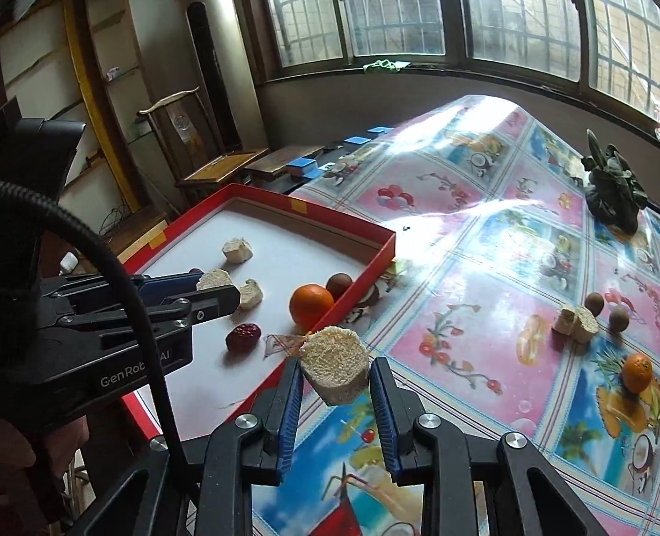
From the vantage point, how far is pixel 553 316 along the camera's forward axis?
196 mm

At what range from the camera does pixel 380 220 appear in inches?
13.12

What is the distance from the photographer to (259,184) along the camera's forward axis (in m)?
1.447

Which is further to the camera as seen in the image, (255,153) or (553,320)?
(255,153)

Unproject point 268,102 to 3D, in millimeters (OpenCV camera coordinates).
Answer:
(-428, -1174, 1766)

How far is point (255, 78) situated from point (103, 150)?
1.135 metres

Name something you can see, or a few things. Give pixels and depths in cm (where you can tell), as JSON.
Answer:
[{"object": "orange", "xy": [637, 372]}, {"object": "flowered tablecloth", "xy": [470, 289], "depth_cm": 23.6}]

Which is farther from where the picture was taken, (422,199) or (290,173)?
(290,173)

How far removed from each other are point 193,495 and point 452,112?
0.578m

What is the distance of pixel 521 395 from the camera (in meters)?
0.156

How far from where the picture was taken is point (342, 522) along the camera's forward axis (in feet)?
0.389

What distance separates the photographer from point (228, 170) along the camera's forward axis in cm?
137.9

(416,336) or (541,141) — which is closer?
(416,336)

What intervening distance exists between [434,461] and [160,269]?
352 mm

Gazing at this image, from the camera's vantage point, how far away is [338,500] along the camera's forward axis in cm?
13.0

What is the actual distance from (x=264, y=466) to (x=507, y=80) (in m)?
1.387

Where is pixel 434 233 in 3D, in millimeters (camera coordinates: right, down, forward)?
(115, -40, 305)

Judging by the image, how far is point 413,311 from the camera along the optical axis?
23.0cm
